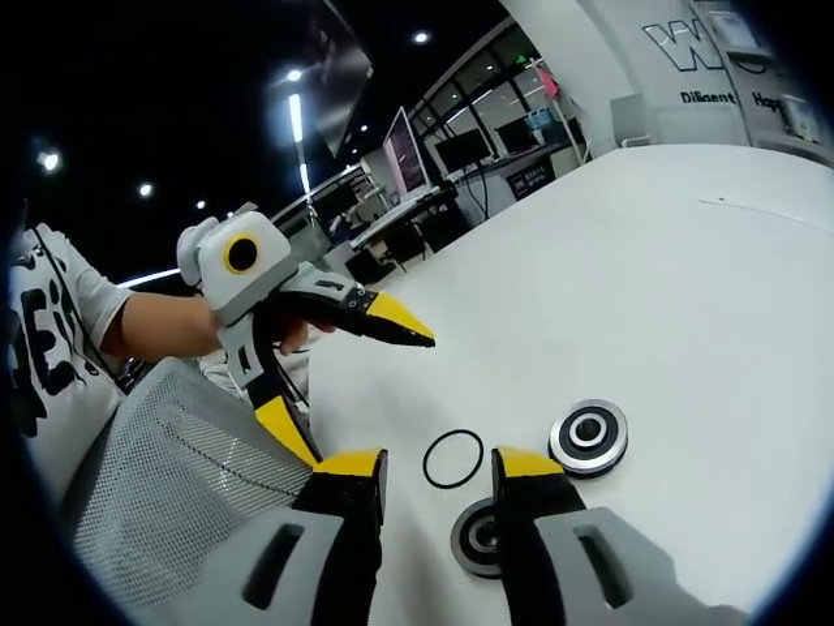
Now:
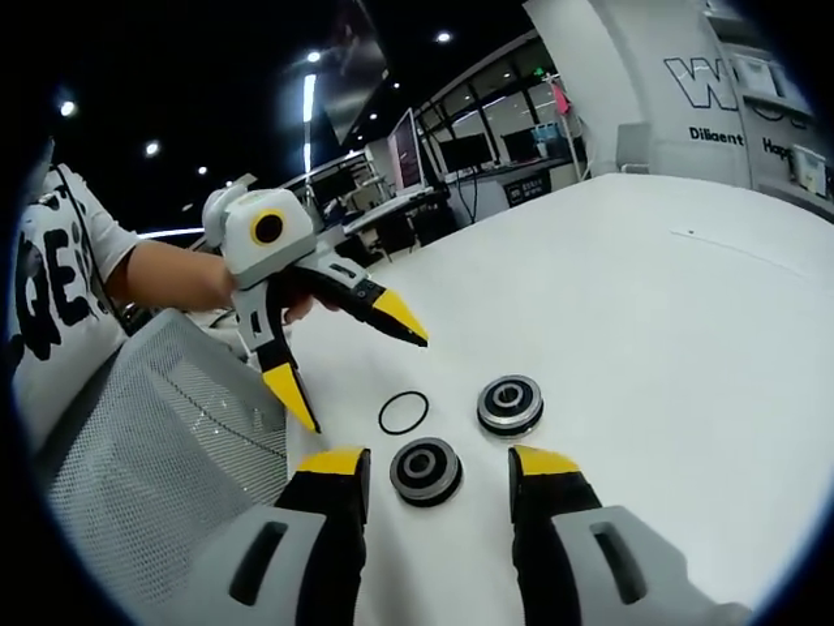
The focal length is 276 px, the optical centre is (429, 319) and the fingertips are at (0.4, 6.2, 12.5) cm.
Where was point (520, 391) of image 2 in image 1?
[602, 423]
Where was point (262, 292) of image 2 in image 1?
[248, 325]
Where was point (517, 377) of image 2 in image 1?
[593, 402]
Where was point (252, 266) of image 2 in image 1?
[233, 299]
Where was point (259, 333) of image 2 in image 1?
[249, 369]
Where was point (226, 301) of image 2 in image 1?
[217, 342]
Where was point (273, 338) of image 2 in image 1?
[262, 372]
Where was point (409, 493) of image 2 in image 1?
[477, 568]
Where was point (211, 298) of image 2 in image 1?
[205, 340]
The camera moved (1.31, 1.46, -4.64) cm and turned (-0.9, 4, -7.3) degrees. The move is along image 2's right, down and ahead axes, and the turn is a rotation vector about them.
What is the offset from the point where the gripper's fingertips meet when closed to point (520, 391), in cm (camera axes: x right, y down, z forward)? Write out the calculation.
Same point in image 1: (602, 423)
Lens distortion: too large to triangulate
Depth ≈ 16.4 cm
Right of the camera ≈ 5.8 cm
Down from the camera ≈ 4.6 cm
From the fingertips = (right, down, depth) - fingertips = (5.8, 4.6, 16.4) - (0.4, 6.2, 12.5) = (5.4, -1.6, 3.9) cm
Would closing now pinch that exact spot? no
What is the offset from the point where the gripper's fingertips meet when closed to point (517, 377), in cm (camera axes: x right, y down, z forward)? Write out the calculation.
Same point in image 1: (593, 402)
Lens distortion: too large to triangulate
Depth ≈ 17.8 cm
Right of the camera ≈ 6.0 cm
Down from the camera ≈ 3.9 cm
From the fingertips = (right, down, depth) - fingertips = (6.0, 3.9, 17.8) - (0.4, 6.2, 12.5) = (5.6, -2.3, 5.3) cm
Would closing now pinch that exact spot? no
